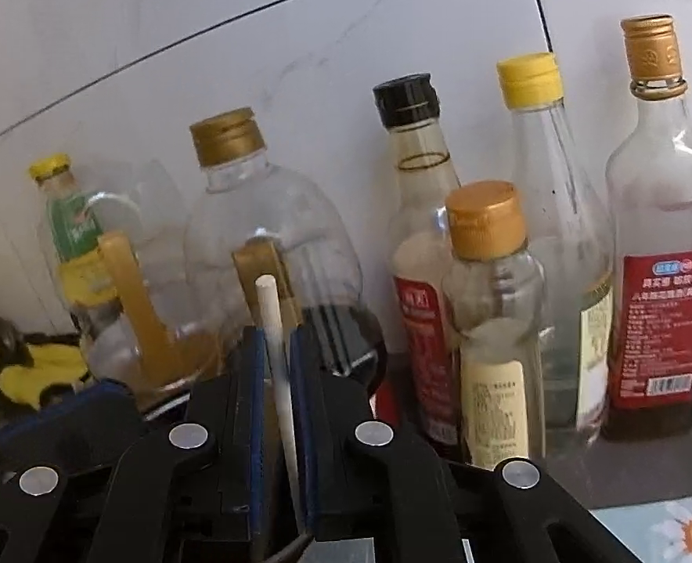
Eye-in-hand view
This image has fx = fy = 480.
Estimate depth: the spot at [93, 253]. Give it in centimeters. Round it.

36 cm

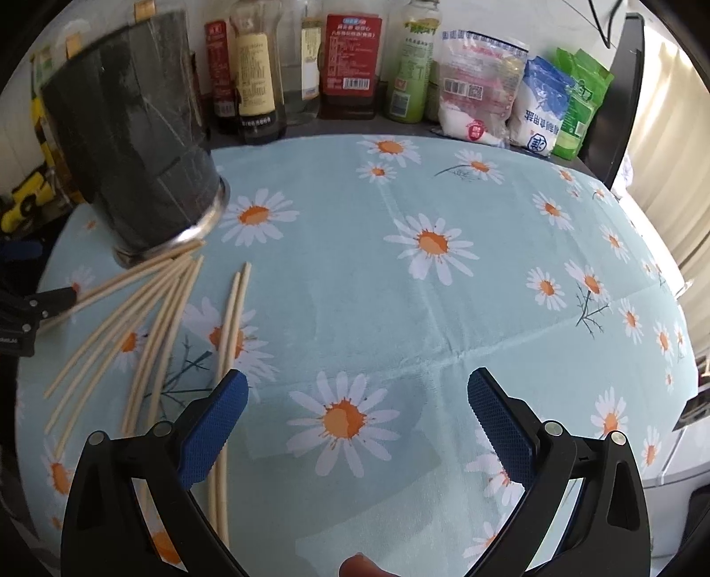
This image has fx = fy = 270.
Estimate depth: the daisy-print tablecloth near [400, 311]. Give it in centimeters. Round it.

16 cm

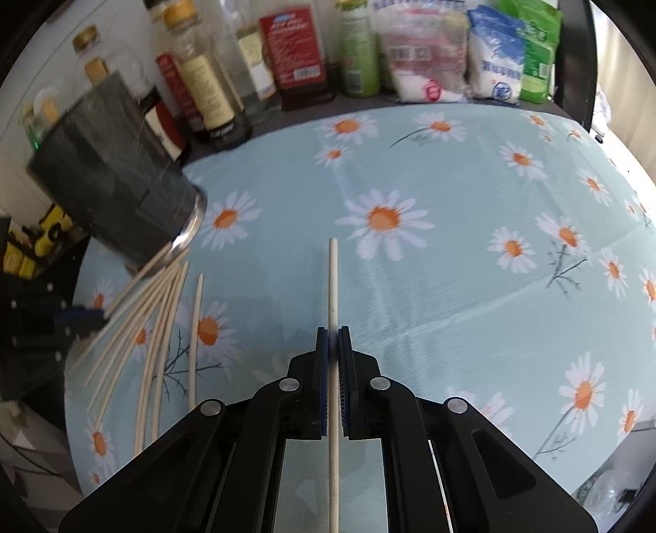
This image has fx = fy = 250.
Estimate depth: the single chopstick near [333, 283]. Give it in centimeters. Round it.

15 cm

